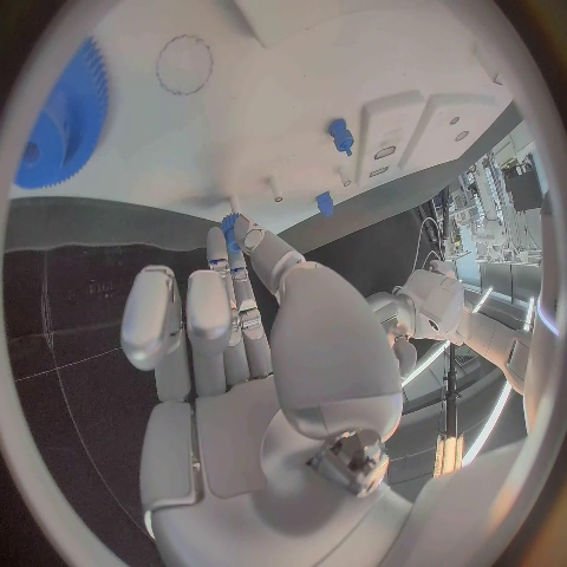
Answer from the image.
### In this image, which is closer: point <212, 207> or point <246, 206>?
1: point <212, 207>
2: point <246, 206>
1

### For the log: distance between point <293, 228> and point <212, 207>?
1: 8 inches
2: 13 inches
1

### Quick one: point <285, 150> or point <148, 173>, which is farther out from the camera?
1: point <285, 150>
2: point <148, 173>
1

